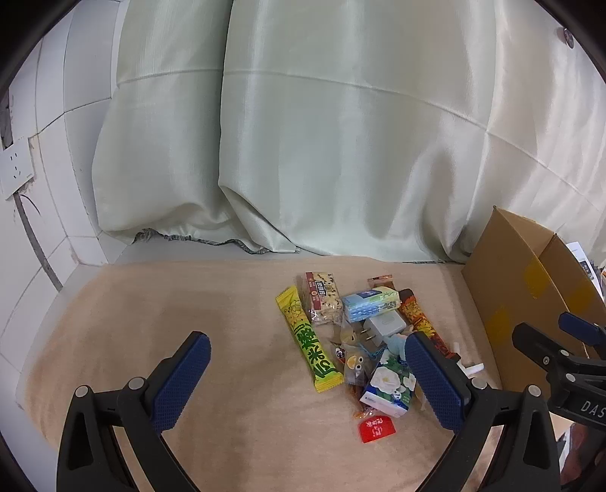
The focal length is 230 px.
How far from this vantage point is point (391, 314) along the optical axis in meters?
0.299

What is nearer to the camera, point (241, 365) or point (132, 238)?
point (241, 365)

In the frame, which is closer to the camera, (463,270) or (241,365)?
(241,365)

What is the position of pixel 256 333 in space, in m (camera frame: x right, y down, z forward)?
(-0.066, 0.089, 0.291)

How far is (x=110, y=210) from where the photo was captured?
0.918 ft

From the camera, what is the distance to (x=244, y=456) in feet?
0.567

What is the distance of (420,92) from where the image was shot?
22.3 cm

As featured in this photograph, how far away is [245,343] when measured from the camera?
10.92 inches

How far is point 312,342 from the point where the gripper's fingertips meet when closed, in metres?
0.147

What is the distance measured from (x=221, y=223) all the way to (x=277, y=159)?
16.7 centimetres

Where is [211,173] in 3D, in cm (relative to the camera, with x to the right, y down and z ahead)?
(-14.1, -13.6, 30.4)

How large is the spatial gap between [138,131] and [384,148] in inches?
14.02

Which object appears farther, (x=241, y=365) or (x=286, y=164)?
(x=286, y=164)

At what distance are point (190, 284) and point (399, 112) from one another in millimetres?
416

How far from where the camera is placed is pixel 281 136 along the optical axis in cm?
28.2

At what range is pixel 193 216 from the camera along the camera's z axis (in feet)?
1.240

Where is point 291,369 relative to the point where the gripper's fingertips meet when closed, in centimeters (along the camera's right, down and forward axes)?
(-2.0, 8.9, 12.7)

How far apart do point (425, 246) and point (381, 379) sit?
339 mm

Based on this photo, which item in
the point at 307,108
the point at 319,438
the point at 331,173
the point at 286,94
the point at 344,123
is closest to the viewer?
the point at 319,438

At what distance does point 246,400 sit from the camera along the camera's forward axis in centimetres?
22.2

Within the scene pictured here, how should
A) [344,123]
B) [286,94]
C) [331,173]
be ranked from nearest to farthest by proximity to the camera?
1. [286,94]
2. [344,123]
3. [331,173]

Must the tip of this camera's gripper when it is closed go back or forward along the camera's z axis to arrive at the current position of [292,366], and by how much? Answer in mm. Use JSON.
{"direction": "forward", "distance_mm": 131}

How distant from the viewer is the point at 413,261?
17.30 inches

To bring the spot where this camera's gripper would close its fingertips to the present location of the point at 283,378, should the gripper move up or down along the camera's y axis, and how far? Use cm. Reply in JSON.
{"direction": "down", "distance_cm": 9.7}

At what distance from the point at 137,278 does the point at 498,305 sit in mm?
619

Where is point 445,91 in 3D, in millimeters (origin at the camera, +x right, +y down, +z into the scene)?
(187, -237, 206)

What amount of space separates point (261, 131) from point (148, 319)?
1.012 feet
